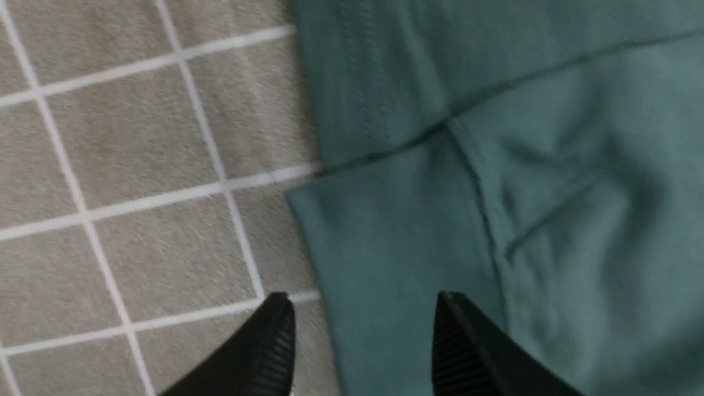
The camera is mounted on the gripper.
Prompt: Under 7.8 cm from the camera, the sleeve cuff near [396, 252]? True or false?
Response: false

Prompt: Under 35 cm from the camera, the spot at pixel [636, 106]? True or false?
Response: true

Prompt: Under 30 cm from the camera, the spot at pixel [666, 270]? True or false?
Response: true

